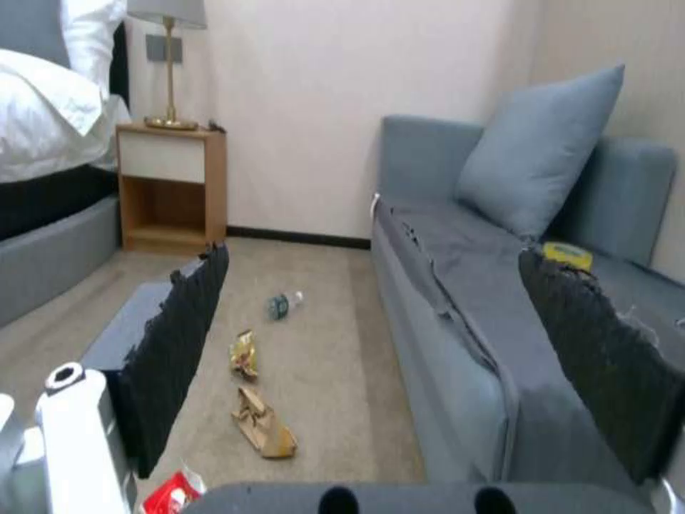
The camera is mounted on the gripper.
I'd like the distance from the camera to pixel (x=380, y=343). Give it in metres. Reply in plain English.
In this image, the depth of pixel (x=380, y=343) is roughly 1.202 m.

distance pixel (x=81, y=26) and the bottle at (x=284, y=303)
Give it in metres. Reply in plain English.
Taking depth into account, pixel (x=81, y=26) and the bottle at (x=284, y=303) are 1.318 m apart.

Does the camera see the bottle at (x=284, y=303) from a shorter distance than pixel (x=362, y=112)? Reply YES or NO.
YES.

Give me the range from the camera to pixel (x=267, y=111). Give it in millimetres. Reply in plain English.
Pixel (x=267, y=111) lies at roughly 1819 mm from the camera.

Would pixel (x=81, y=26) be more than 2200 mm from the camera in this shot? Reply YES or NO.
NO.

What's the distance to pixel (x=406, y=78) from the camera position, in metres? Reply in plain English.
Pixel (x=406, y=78) has a depth from the camera of 1.807 m.

